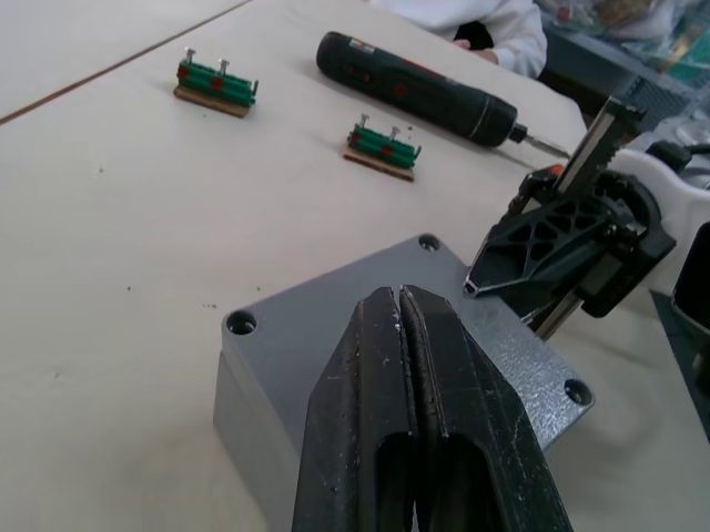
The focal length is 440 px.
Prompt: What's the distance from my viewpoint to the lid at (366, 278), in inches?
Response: Roughly 5.3 inches

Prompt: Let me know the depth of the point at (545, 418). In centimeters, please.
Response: Roughly 11.3 centimeters

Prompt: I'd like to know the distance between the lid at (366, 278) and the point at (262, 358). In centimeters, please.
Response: Roughly 4.2 centimeters

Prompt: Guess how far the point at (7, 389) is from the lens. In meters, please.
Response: Roughly 0.135 meters

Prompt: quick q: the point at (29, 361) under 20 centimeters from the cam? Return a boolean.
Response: True

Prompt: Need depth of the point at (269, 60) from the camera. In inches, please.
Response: Roughly 13.8 inches

